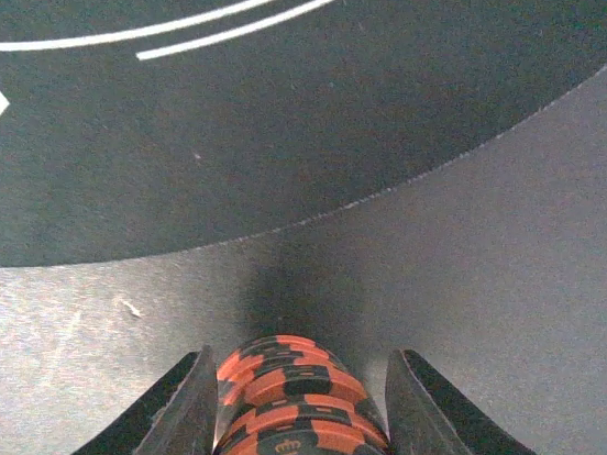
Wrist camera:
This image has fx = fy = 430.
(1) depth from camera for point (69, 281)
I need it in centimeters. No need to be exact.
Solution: 11 centimeters.
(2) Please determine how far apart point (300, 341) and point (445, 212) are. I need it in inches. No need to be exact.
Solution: 2 inches.
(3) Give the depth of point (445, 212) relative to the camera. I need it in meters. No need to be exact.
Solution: 0.11 meters.
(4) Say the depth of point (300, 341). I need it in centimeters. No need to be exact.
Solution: 11 centimeters.
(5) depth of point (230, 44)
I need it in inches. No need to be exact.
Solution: 4 inches.
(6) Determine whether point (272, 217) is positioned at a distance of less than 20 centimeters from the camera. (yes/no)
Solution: Yes.
